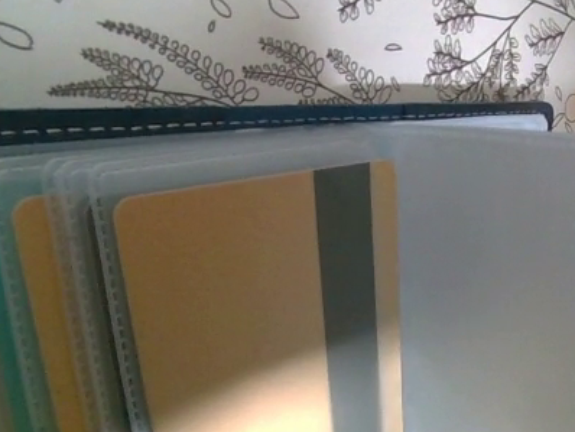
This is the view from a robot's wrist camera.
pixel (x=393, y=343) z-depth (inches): 4.7
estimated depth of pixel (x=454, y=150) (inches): 3.9
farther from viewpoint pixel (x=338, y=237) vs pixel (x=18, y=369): pixel (x=338, y=237)
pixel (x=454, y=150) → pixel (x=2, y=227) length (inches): 2.8
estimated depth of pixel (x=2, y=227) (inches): 3.3
